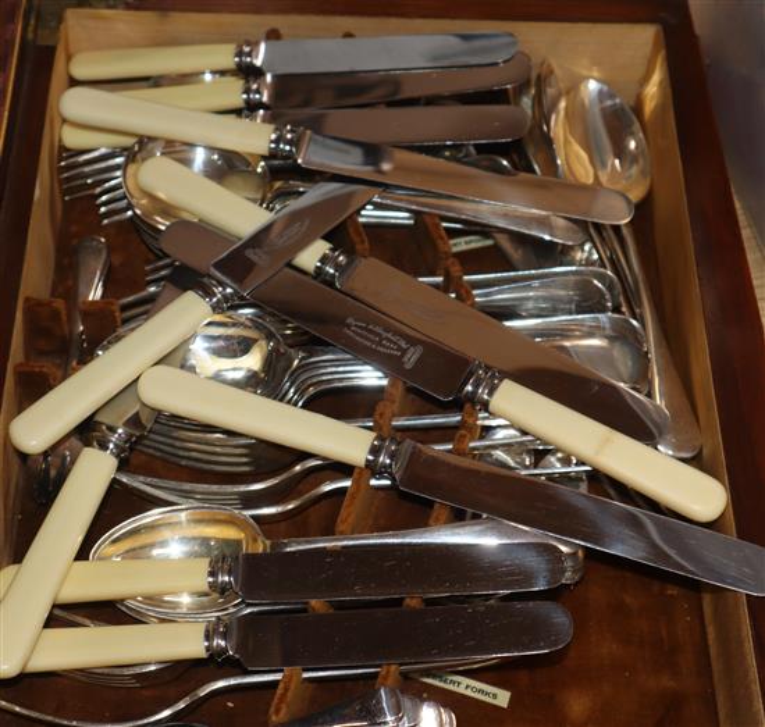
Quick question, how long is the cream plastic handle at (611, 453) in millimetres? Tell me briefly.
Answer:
Roughly 95 mm.
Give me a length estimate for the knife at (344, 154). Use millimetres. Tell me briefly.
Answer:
246 mm or so.
